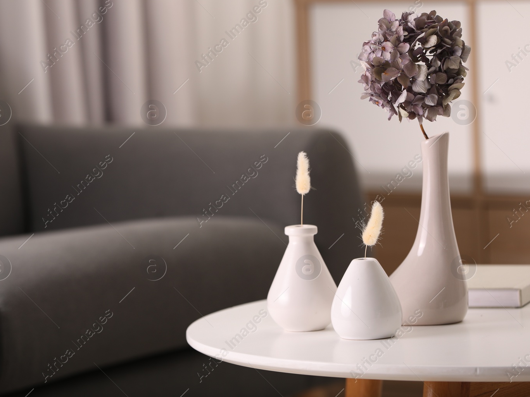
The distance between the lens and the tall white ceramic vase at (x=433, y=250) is 1.29m.
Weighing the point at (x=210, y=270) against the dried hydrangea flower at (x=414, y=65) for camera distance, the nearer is the dried hydrangea flower at (x=414, y=65).
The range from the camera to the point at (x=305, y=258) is 1.30m.
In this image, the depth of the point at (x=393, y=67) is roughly 1.26m.
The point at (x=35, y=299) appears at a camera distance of 1.55m.
